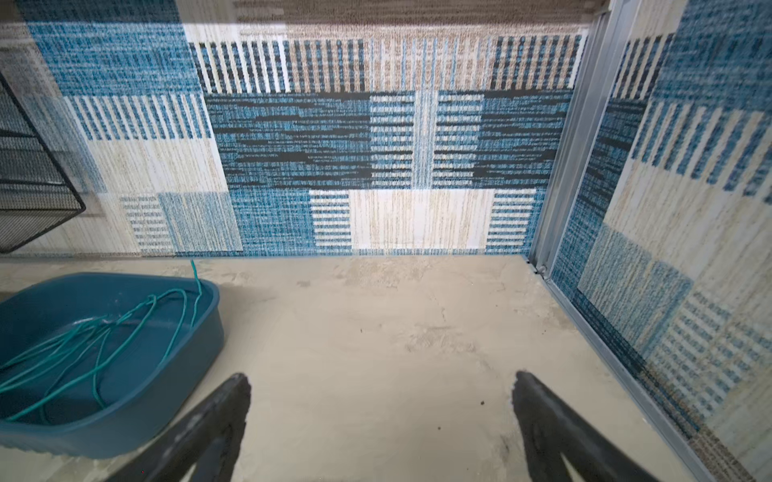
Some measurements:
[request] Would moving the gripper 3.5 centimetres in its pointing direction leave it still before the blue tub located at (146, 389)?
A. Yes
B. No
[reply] A.
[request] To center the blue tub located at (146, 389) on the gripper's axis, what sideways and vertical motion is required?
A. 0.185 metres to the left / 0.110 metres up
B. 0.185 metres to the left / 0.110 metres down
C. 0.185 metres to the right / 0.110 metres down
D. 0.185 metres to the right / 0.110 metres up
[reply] B.
